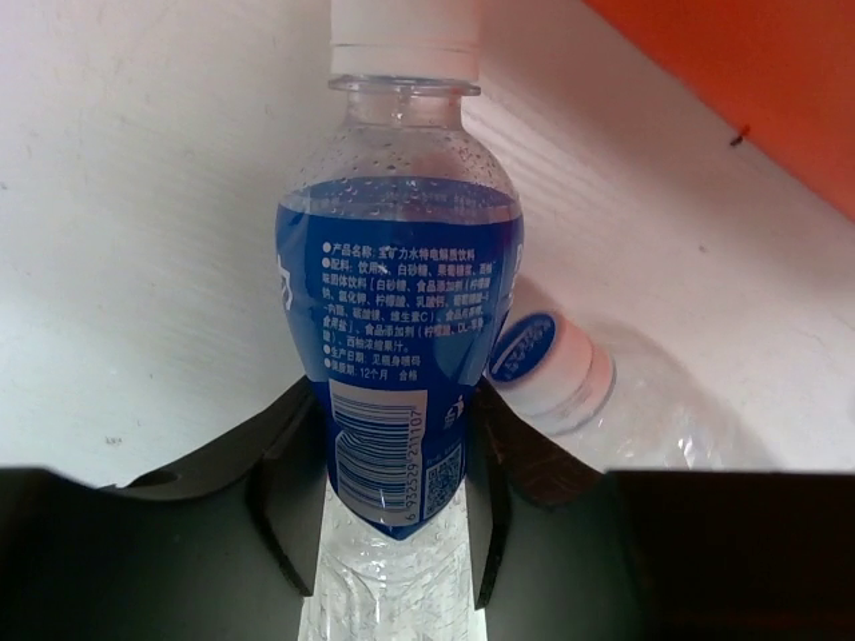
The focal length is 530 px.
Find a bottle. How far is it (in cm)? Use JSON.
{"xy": [398, 223], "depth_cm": 9.2}
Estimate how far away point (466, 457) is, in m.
0.128
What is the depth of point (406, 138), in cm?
10.1
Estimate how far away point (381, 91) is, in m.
0.099
